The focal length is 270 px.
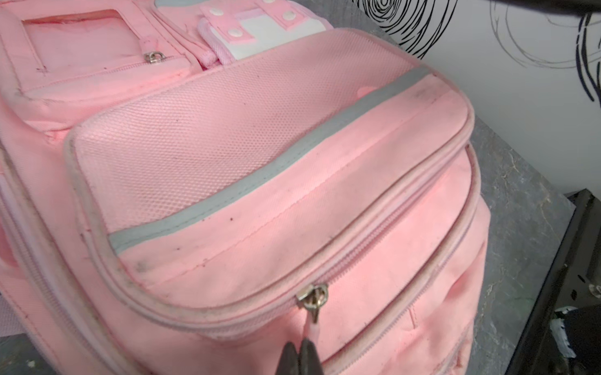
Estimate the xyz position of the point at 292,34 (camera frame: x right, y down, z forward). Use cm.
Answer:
(-0.7, -13.0, 25.3)

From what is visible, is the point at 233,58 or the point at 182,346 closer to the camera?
the point at 182,346

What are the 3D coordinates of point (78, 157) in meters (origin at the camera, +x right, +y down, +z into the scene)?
(-0.107, -0.013, 0.132)

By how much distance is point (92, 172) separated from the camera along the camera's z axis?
0.128m

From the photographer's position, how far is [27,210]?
4.96 inches

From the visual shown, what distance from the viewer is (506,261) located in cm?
33.3

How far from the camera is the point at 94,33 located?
0.750ft

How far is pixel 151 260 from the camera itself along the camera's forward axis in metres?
0.104

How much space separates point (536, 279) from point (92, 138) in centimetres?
45.8

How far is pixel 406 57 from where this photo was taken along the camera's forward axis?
208mm

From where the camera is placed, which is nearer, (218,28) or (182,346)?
(182,346)

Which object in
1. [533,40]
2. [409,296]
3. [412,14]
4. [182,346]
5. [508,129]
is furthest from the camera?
[412,14]

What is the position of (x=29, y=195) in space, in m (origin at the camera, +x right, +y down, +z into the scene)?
(-0.131, 0.004, 0.131)

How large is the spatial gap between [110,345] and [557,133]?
2.147ft

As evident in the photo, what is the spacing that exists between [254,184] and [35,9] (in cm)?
24.9

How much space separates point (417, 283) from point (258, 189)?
0.088m

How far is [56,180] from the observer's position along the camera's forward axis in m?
0.136

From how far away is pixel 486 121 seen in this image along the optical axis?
1.795 ft

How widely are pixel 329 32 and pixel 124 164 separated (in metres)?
0.180

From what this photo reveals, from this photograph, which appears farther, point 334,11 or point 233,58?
point 334,11

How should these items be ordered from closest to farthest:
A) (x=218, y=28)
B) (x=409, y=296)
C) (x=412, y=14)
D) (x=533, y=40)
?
(x=409, y=296) < (x=218, y=28) < (x=533, y=40) < (x=412, y=14)

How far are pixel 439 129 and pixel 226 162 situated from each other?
0.400 feet

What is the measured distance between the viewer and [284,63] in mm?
201
